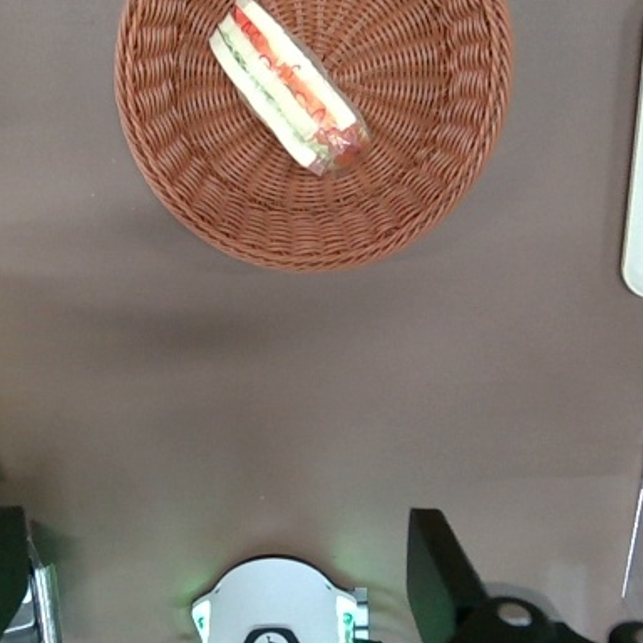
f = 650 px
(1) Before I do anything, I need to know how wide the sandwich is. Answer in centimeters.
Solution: 5.1
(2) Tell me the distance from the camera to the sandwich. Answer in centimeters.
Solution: 44.5
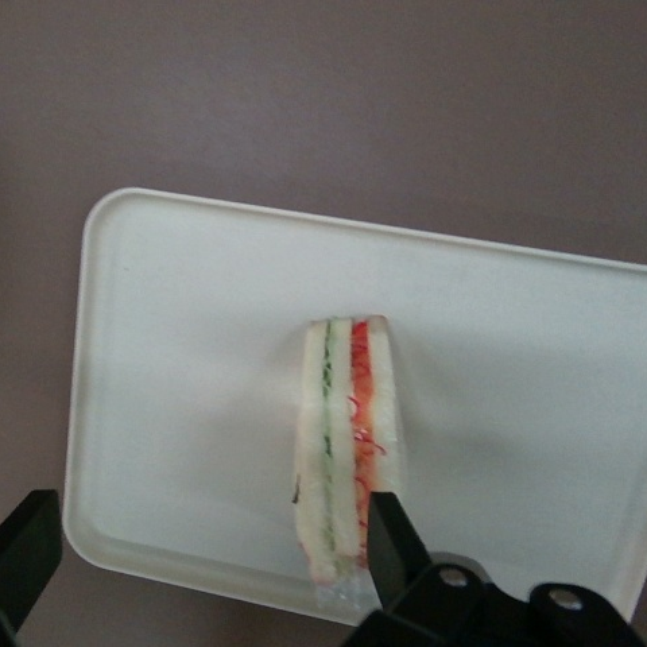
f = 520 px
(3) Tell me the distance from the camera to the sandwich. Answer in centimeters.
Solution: 27.2
